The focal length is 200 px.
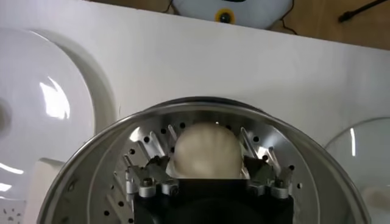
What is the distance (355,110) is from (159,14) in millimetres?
403

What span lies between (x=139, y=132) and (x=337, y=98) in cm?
35.6

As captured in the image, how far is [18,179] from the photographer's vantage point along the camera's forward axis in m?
0.40

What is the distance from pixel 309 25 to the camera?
3.642ft

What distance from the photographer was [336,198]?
0.20 meters

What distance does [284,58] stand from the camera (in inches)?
14.43

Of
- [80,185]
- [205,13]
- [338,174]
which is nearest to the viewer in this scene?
[338,174]

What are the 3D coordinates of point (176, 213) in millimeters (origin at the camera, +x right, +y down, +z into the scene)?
(-13, 64, 129)

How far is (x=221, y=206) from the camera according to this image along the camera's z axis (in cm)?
13.6

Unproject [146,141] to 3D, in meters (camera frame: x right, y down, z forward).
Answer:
(-0.060, 0.032, 0.237)

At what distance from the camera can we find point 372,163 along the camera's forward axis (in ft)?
1.24

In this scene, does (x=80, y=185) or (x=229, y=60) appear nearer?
(x=80, y=185)

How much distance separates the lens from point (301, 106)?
1.216ft

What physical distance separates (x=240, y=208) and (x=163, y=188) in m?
0.06

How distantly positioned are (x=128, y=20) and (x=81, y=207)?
309mm

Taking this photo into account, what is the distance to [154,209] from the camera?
0.13 m

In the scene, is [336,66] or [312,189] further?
[336,66]
